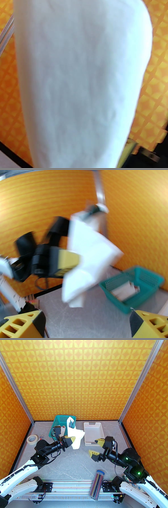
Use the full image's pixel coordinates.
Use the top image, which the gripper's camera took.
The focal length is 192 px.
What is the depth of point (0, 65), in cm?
81.2
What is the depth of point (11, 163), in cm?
71.6
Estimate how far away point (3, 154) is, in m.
0.74
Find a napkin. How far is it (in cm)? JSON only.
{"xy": [78, 91], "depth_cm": 4.5}
